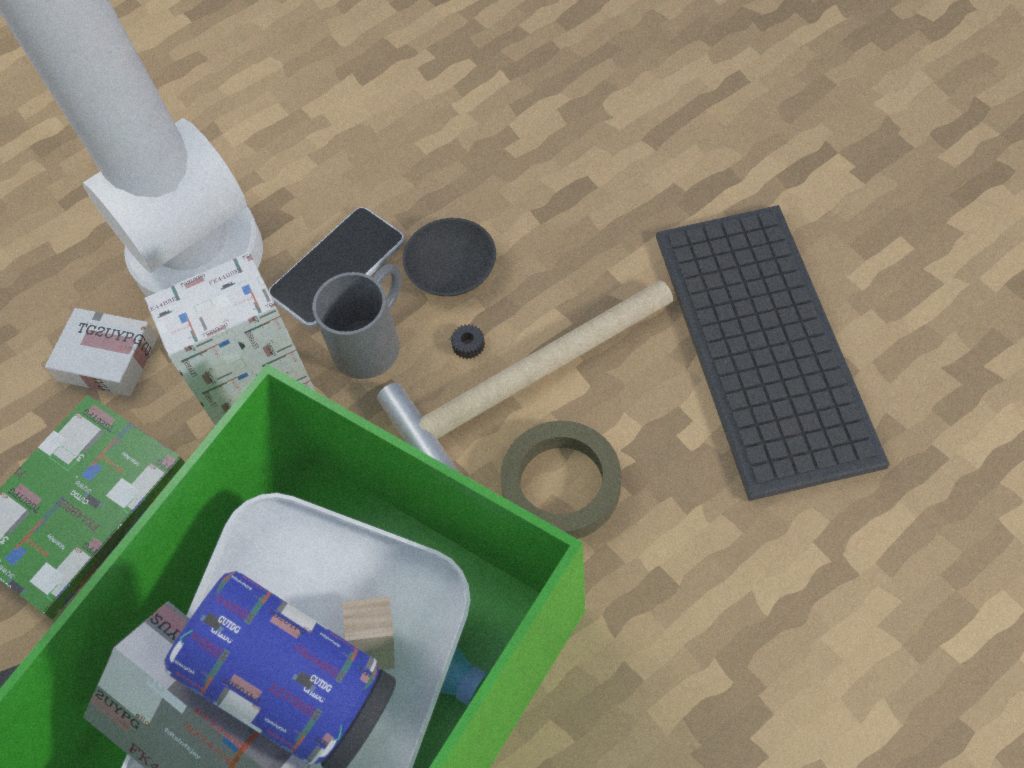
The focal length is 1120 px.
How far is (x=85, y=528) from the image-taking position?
1.022m

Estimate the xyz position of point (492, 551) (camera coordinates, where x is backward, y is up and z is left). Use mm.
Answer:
(-960, -143, 17)

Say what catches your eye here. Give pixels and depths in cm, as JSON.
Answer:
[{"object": "book", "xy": [77, 502], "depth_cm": 103.5}, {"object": "mug", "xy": [353, 312], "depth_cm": 111.2}]

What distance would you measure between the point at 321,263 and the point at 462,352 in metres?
0.188

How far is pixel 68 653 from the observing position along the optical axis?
0.845 meters

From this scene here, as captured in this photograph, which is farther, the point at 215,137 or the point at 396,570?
the point at 215,137

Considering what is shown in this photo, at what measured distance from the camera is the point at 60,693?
33.90 inches

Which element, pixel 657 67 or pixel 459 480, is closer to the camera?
pixel 459 480

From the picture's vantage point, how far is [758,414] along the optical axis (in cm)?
103.4

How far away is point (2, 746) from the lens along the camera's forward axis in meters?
0.825

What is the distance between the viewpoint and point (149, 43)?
1.341 m

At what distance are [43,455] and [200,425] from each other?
0.146 meters

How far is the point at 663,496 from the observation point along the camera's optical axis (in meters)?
1.020

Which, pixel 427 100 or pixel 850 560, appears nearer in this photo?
pixel 850 560

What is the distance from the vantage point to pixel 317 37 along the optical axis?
1327 mm

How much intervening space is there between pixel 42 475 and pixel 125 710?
32.2 cm

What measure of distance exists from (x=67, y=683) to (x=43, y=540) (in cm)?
19.8

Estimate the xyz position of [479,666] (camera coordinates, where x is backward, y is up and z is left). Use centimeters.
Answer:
(-95.4, -24.0, 2.8)
